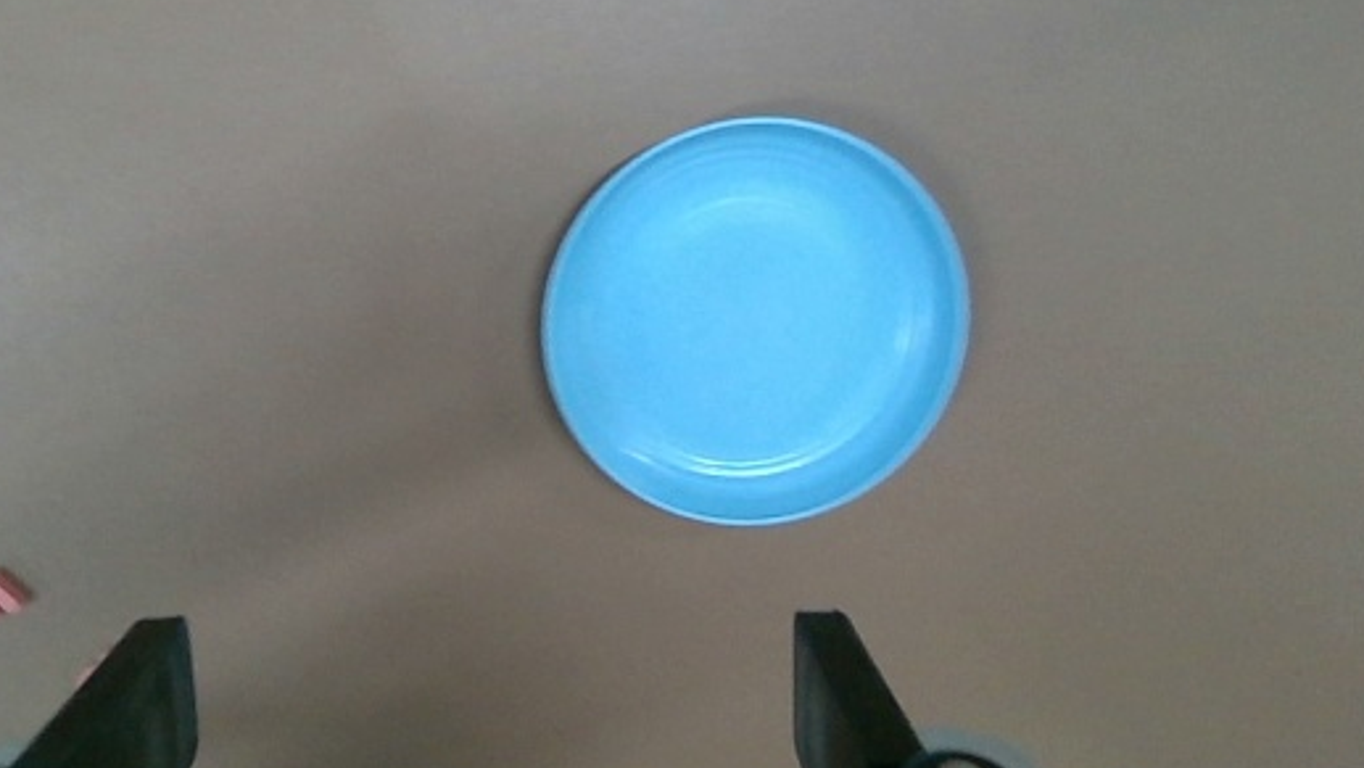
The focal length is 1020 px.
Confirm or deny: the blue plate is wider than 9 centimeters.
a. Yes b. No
a.
